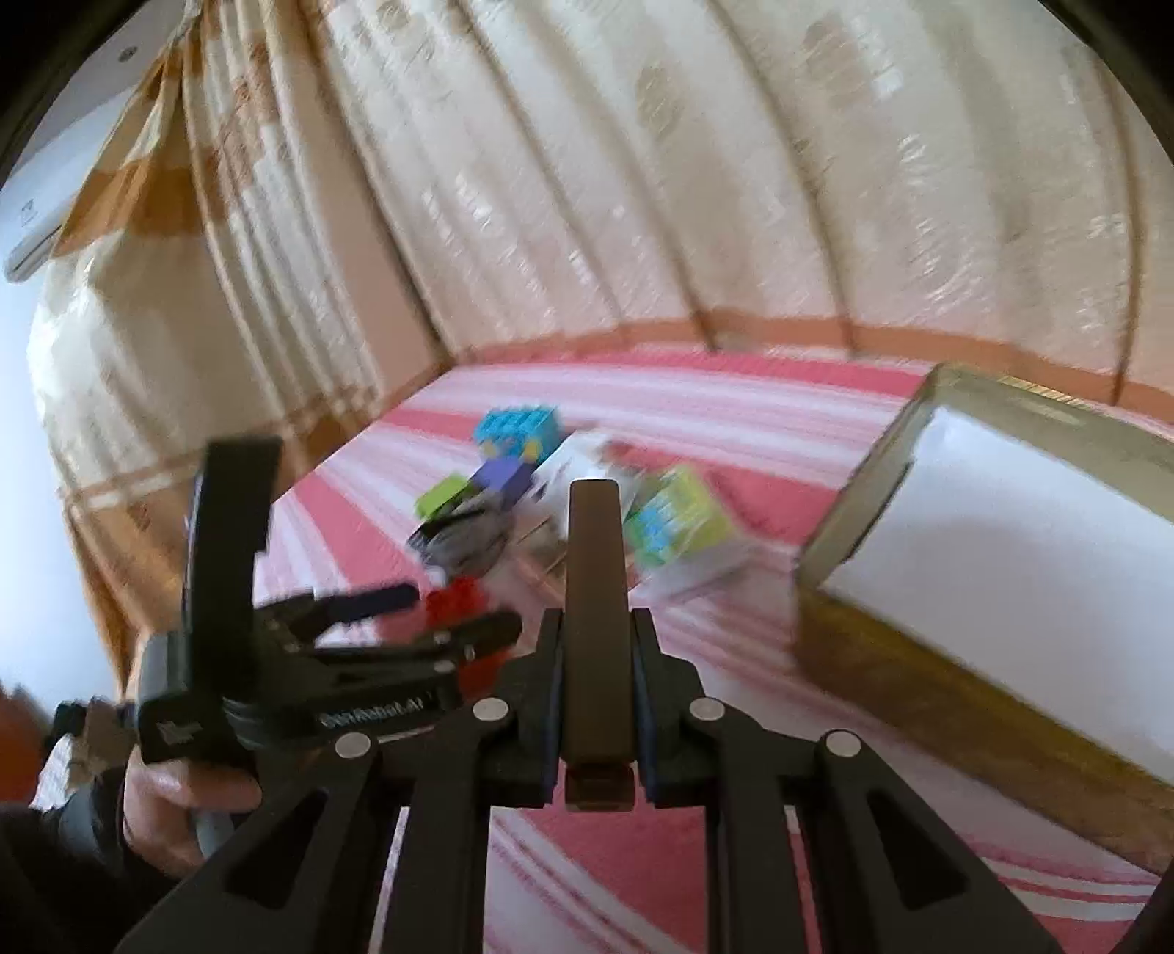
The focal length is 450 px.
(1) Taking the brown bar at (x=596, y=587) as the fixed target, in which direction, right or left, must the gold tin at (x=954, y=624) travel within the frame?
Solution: left
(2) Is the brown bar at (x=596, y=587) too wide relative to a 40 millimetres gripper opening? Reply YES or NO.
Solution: NO.
